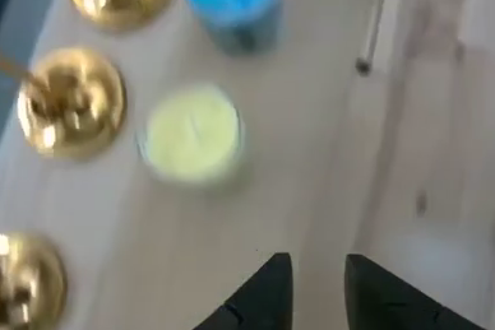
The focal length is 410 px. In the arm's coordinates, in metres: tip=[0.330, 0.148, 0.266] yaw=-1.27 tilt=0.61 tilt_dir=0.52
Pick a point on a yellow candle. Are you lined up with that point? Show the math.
Yellow candle: pixel (193, 131)
Spot straight below the gripper: (339, 292)
Error right in the picture ≈ -0.064 m
Error up in the picture ≈ 0.073 m
Picture right, in the arm's axes = (cos(yaw), sin(yaw)) = (cos(-1.27), sin(-1.27)) = (0.296, -0.955)
Picture up, in the arm's axes = (-sin(yaw), cos(yaw)) = (0.955, 0.296)
Move = error right · picture right + error up · picture up = -0.064 · (0.296, -0.955) + 0.073 · (0.955, 0.296) = (0.051, 0.083) m
Goal = tip + move = (0.330, 0.148) + (0.051, 0.083) = (0.381, 0.231) m
Distance to move = √(0.051² + 0.083²) = 0.097 m
Lined up (within 0.02 m)? 0.097 ≥ 0.02, so no
